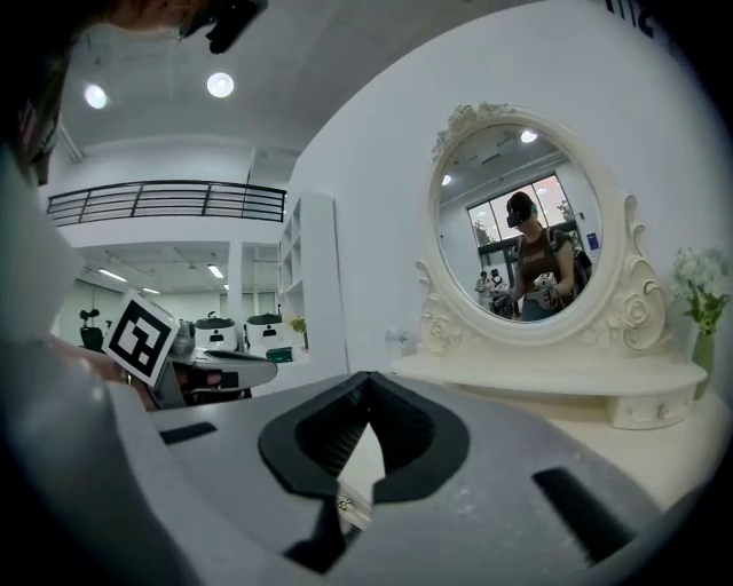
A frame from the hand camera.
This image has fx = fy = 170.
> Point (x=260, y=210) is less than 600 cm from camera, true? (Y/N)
Y
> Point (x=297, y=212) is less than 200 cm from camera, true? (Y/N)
Y
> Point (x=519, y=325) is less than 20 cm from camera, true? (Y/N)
N
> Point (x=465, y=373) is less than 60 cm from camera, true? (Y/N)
Y
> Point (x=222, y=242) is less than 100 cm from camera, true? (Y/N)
N
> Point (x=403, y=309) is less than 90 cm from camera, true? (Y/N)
Y
